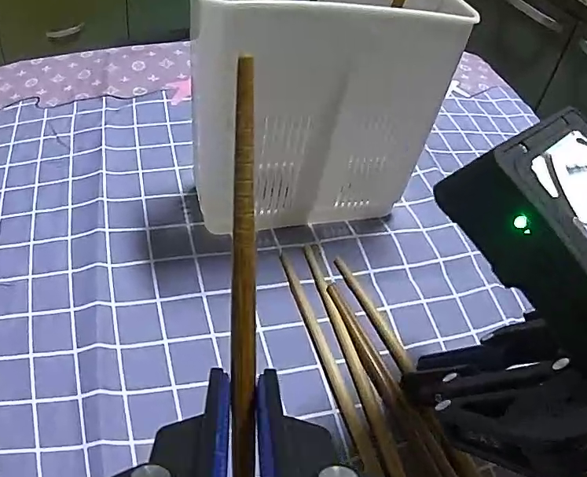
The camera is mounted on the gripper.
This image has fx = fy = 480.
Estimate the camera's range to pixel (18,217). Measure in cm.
About 29.2 centimetres
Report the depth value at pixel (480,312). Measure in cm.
About 30.0 centimetres
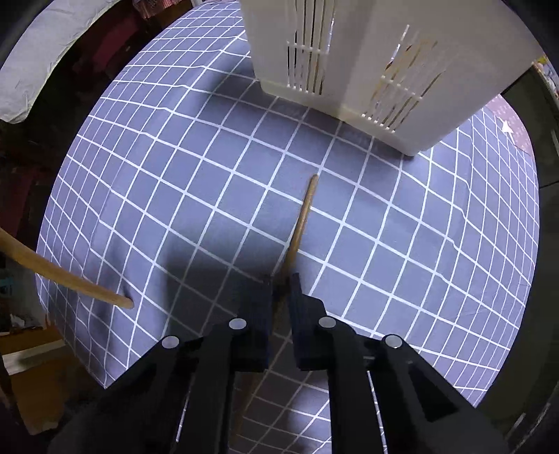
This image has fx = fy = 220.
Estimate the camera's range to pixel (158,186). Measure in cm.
About 14.1 centimetres
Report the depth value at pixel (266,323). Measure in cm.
About 8.8 centimetres
